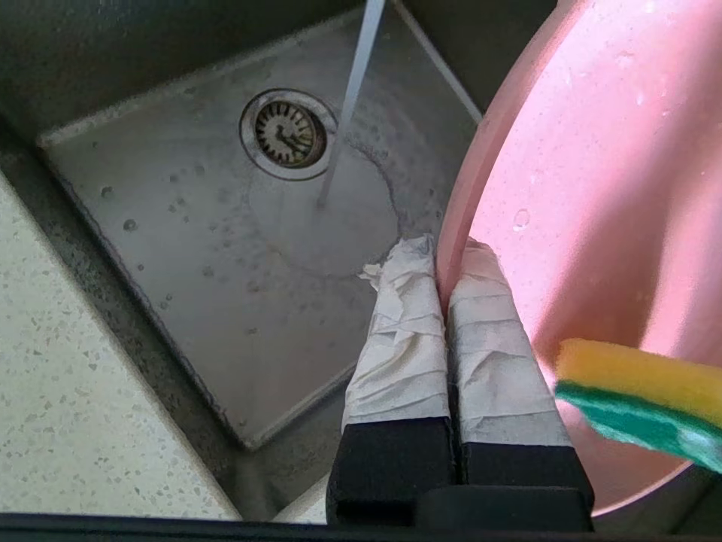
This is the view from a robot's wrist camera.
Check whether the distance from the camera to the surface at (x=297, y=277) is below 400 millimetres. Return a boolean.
False
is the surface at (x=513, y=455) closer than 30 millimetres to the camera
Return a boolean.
False
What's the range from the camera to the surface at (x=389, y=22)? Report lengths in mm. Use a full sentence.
The surface at (x=389, y=22) is at a depth of 688 millimetres.
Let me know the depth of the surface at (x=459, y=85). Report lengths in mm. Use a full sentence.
In camera coordinates, the surface at (x=459, y=85) has a depth of 708 millimetres.
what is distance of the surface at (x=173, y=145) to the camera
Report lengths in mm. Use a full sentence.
The image puts the surface at (x=173, y=145) at a depth of 556 millimetres.
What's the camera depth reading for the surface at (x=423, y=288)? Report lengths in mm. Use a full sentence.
The camera sees the surface at (x=423, y=288) at a depth of 108 millimetres.
